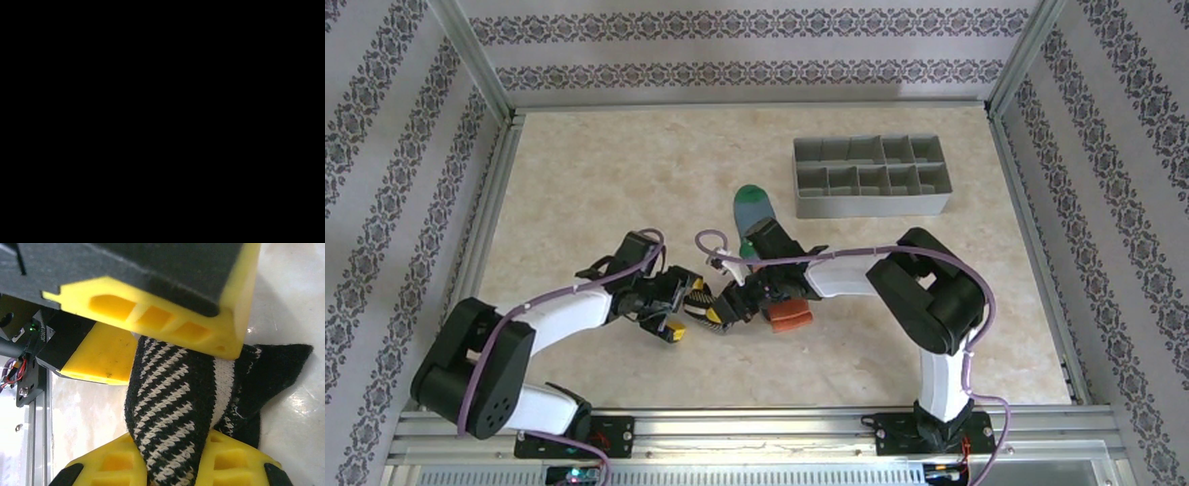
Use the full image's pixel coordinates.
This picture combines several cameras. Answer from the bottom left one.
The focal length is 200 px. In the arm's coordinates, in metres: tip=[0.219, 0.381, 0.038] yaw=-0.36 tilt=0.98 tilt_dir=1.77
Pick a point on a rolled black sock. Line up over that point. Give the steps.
Rolled black sock: at (177, 395)
Spot straight below the gripper: (194, 440)
Gap right in the picture ≈ 0.024 m (measured parallel to the ground, though from here the point appears left of the landing spot)
Gap up in the picture ≈ 0.015 m
Picture right, in the arm's axes = (cos(yaw), sin(yaw)) = (cos(-0.36), sin(-0.36)) = (0.936, -0.352)
Picture up, in the arm's axes = (-sin(yaw), cos(yaw)) = (0.352, 0.936)
Move = gap right · picture right + gap up · picture up = 0.024 · (0.936, -0.352) + 0.015 · (0.352, 0.936) = (0.028, 0.006) m
Goal = tip + move = (0.219, 0.381) + (0.028, 0.006) = (0.247, 0.387) m
Length of the move = √(0.028² + 0.006²) = 0.029 m
Lined up before moving (within 0.02 m)? 0.029 ≥ 0.02, so no
